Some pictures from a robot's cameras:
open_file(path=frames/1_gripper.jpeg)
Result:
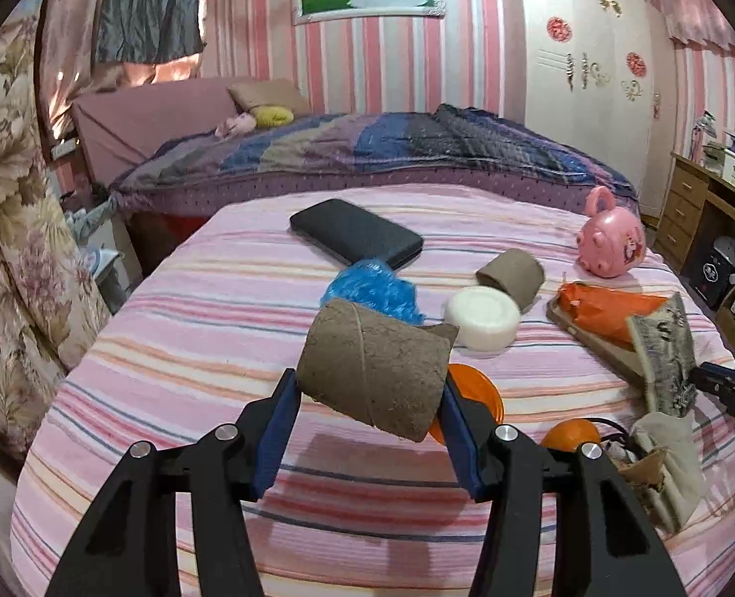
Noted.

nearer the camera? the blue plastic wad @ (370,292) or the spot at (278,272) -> the blue plastic wad @ (370,292)
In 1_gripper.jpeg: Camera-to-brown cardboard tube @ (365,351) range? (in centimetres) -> 10.7 cm
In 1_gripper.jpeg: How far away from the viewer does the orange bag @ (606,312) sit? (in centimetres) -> 20.3 cm
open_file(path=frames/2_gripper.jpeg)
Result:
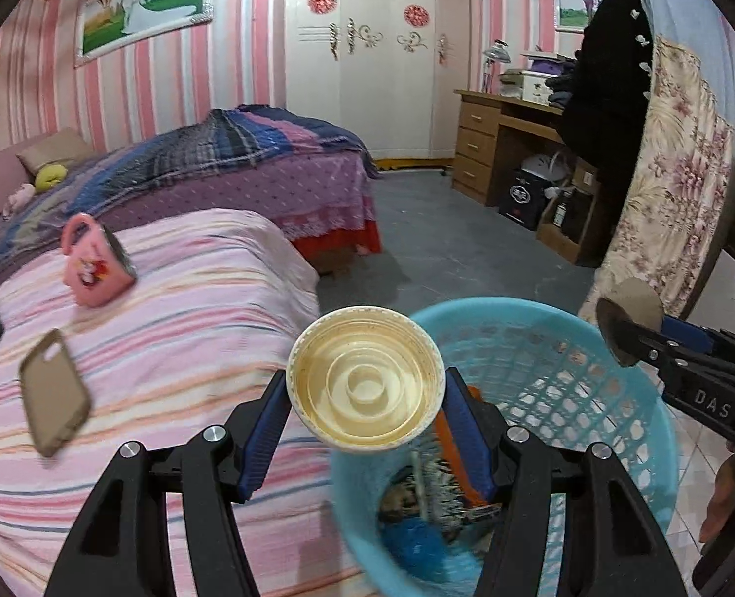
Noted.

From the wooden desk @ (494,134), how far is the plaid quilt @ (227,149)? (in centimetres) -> 150.1 cm
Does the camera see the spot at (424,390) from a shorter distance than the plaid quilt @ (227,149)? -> yes
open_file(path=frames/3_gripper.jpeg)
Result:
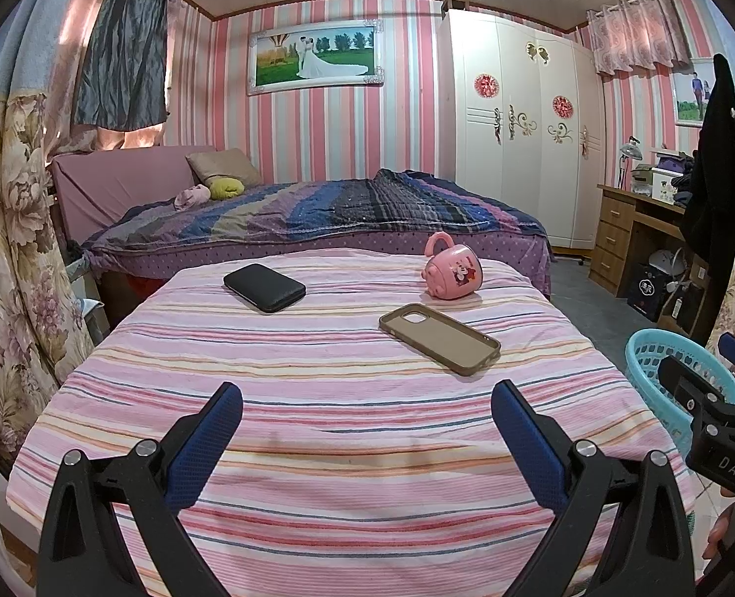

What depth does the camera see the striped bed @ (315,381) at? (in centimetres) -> 29.5 cm
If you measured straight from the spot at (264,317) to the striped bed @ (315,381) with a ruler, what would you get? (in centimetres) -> 16.1 cm
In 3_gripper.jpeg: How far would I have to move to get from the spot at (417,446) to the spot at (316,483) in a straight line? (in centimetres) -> 8.0 cm
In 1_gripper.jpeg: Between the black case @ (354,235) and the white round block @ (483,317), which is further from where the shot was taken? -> the black case
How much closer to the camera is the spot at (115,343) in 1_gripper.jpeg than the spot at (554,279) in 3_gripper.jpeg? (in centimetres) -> 167.8 cm
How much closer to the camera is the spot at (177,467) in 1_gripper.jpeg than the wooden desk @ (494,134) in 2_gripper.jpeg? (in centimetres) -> 146.1 cm
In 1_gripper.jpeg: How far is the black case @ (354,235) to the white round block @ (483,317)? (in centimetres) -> 16.6 cm
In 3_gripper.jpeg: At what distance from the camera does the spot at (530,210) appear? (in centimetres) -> 226.8 cm
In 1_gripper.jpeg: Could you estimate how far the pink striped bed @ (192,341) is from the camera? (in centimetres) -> 21.7 cm
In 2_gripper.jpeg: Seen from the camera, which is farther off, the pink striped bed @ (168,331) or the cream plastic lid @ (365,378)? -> the pink striped bed
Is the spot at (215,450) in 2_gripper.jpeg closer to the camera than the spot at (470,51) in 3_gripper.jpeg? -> yes
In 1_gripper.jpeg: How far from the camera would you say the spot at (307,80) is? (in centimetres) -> 224.2 cm
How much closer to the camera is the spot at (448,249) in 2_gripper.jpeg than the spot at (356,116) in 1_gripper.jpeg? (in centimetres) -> 36.8 cm
